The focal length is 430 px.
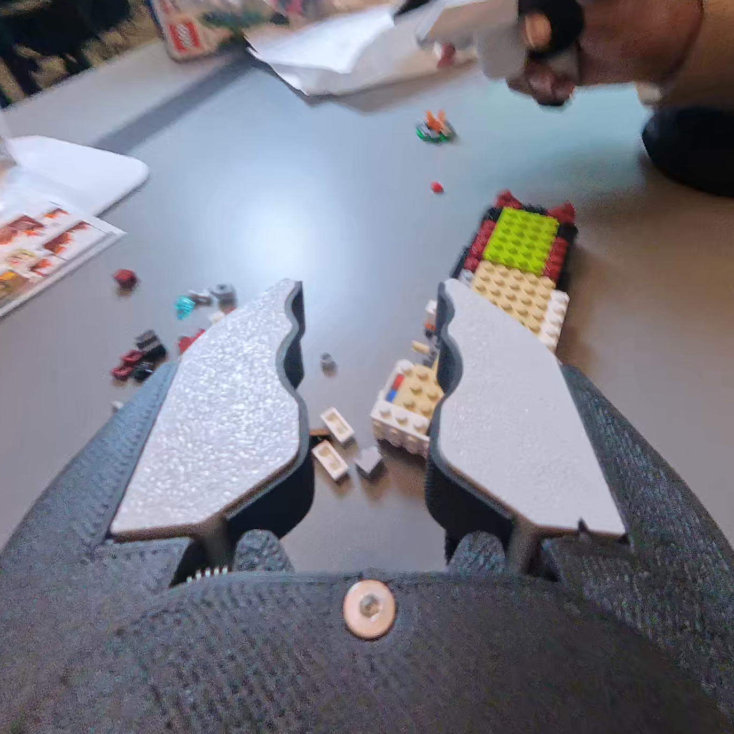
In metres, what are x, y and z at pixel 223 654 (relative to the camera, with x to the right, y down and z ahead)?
(-0.015, 0.030, 0.050)

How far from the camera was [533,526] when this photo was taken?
0.215 ft

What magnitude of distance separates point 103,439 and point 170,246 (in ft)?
0.821

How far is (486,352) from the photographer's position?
0.097 m

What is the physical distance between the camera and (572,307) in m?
0.241

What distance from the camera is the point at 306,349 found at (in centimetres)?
23.5

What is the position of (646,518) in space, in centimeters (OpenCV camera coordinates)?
(4.1, 2.2, 6.6)

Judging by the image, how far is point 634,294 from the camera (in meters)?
0.243

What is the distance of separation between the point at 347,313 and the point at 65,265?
194 millimetres

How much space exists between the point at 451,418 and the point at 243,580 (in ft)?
0.141

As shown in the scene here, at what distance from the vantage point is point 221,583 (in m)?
0.056

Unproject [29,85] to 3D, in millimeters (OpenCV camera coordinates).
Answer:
(-982, -823, 1170)

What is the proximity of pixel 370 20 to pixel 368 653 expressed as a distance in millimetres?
524

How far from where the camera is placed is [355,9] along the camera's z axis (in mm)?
563

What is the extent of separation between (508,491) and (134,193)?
366 mm

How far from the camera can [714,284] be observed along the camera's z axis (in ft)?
0.802

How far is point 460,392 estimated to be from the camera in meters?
0.087

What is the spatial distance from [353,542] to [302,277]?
0.513 feet
